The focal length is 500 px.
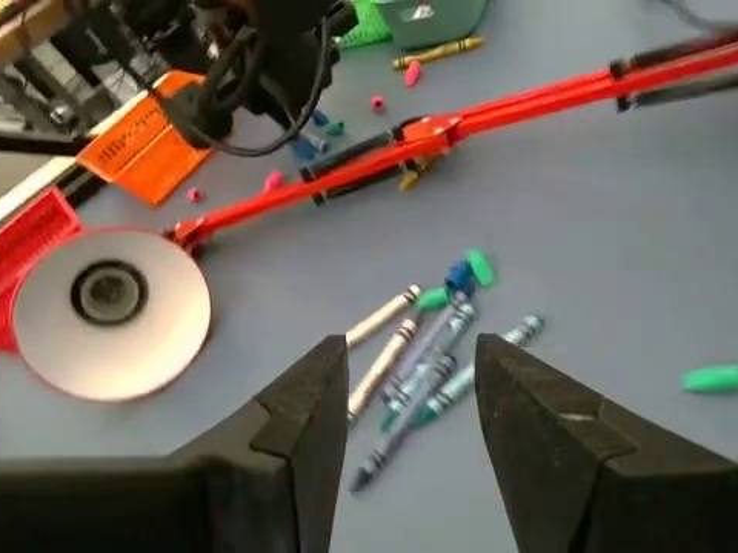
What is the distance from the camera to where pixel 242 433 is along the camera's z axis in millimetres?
64

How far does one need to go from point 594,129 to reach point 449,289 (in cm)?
16.0

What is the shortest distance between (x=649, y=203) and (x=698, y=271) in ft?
0.180

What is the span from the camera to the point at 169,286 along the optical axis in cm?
38.7

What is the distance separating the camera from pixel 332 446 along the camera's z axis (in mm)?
82

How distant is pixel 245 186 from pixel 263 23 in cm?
20.0

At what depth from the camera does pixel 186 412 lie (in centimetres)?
35.1

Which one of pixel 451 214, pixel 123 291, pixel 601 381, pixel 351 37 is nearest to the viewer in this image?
pixel 601 381

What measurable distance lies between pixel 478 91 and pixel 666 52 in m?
0.170

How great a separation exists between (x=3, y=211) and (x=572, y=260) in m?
0.741

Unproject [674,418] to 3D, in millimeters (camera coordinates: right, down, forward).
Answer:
(142, 66, 230)

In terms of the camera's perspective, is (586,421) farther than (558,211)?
No

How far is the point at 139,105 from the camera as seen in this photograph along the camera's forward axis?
0.565 m

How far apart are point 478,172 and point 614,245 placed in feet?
0.380

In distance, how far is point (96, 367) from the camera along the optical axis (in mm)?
360

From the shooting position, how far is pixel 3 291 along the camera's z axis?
0.431 metres

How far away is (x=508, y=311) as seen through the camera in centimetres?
29.6

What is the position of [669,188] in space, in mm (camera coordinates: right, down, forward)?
(183, -54, 301)

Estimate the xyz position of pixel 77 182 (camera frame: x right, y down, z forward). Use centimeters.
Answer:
(-35.4, -11.5, 60.3)

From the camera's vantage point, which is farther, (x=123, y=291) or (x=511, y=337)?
(x=123, y=291)

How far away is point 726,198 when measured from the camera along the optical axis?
0.925 ft

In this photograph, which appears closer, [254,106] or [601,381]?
[601,381]

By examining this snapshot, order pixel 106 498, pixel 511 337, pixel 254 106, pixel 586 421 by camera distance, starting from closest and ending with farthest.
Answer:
pixel 106 498
pixel 586 421
pixel 511 337
pixel 254 106
